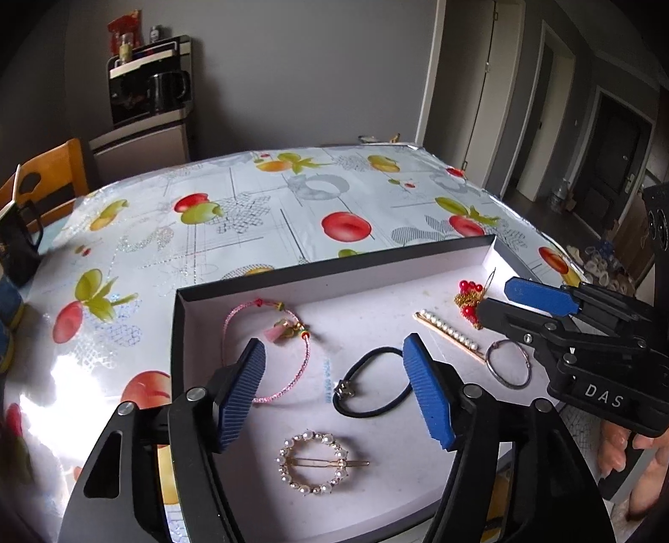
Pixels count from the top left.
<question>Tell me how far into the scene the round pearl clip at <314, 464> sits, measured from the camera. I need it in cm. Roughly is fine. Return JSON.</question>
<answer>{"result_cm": 12}</answer>
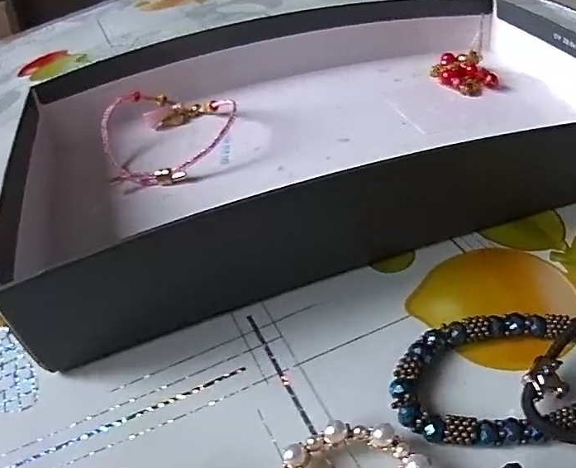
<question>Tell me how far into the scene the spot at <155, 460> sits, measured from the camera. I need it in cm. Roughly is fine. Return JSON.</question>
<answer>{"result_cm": 12}</answer>
